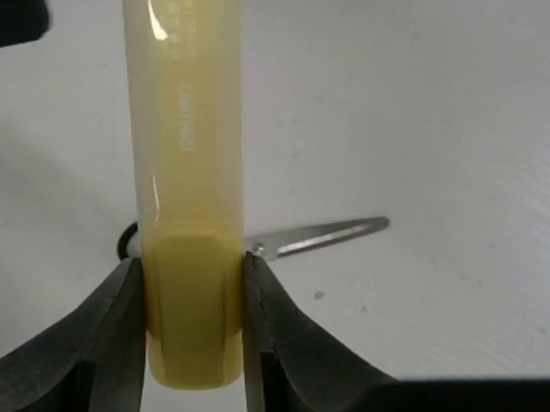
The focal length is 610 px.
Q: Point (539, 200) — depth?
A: 30.8 centimetres
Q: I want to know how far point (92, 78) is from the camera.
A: 39.9 centimetres
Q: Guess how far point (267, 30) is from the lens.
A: 36.7 centimetres
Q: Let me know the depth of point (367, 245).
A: 32.8 centimetres
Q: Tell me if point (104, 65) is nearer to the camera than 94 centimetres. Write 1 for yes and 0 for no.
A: 1
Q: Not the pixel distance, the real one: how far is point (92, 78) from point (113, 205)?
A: 9.1 centimetres
